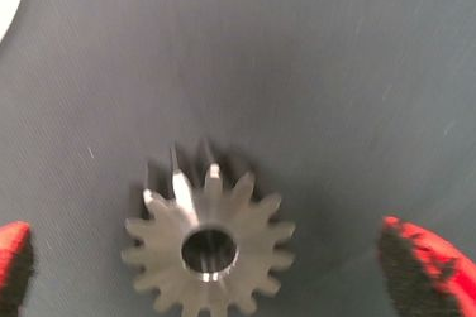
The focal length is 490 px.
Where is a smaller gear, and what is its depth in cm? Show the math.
Location: (208, 250)
Edges: (147, 208), (279, 287)
Span in the image = sqrt((279 - 147)^2 + (287 - 208)^2) = 154 px
Actual span ≈ 5.1 cm
Depth = focal length * actual span / span in the image = 490 * 5.1 / 154 = 16.2 cm
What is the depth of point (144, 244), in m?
0.15
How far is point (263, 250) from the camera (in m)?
0.15
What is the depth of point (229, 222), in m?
0.15
